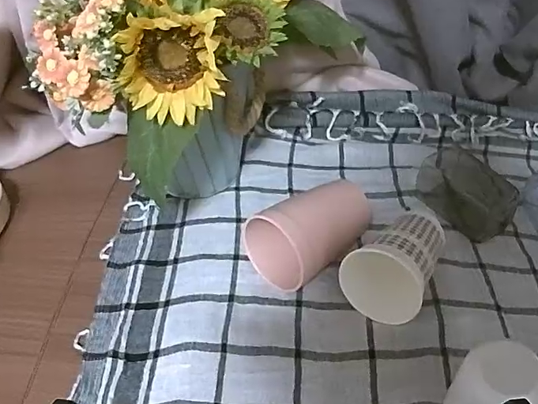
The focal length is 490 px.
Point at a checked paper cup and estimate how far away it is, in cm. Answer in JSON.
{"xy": [393, 265], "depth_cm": 36.9}
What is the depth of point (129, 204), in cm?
52.5
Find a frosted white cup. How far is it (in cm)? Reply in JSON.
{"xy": [494, 390], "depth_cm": 28.9}
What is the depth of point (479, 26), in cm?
50.6
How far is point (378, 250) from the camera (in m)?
0.371
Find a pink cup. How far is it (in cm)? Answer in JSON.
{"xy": [306, 233], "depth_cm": 39.6}
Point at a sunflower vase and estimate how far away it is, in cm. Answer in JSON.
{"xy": [201, 156], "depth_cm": 48.8}
